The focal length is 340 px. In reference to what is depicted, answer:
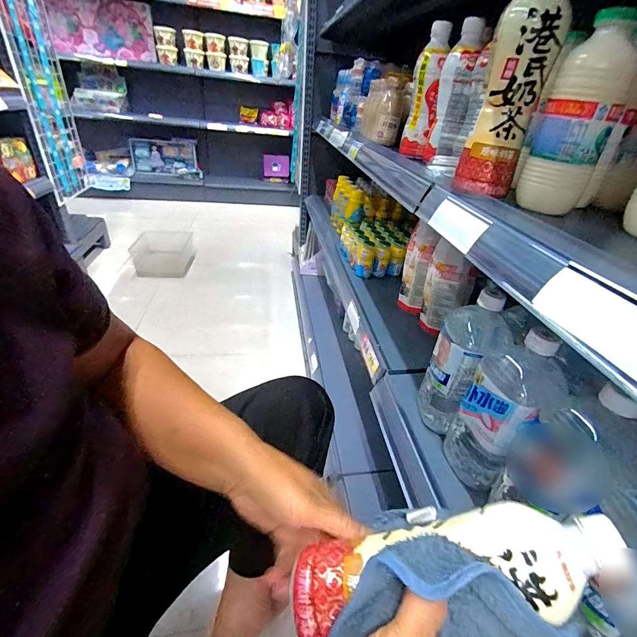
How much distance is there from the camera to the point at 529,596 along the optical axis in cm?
19.9

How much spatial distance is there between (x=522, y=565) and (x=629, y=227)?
1.031 feet

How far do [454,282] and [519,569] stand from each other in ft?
1.596

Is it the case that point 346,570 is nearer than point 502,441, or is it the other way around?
point 346,570

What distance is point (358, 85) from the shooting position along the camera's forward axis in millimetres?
1013

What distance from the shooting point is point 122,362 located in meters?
0.361

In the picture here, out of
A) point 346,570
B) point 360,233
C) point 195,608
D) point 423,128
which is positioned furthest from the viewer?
point 360,233

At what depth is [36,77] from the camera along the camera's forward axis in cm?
140.0

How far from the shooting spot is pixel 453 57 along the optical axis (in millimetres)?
502

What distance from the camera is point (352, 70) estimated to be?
102.0 centimetres

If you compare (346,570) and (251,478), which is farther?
(251,478)

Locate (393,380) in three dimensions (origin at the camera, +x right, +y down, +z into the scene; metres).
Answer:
(0.134, 0.107, 0.606)

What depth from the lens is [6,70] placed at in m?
1.206

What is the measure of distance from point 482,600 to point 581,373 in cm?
23.4

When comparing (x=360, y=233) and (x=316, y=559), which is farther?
(x=360, y=233)

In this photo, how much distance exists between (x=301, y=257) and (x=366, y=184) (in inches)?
25.63

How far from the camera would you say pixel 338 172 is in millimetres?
1386

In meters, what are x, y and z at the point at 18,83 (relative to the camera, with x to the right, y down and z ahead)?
(-1.061, -0.837, 1.223)

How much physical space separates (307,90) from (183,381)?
139.3 centimetres

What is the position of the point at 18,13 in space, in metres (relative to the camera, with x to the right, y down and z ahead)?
(-1.114, -1.138, 1.269)

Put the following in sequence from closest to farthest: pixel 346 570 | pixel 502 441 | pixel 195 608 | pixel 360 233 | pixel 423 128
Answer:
pixel 346 570 < pixel 502 441 < pixel 423 128 < pixel 195 608 < pixel 360 233

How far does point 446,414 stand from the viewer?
515 mm

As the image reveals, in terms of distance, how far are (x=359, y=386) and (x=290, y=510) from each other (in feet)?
2.601
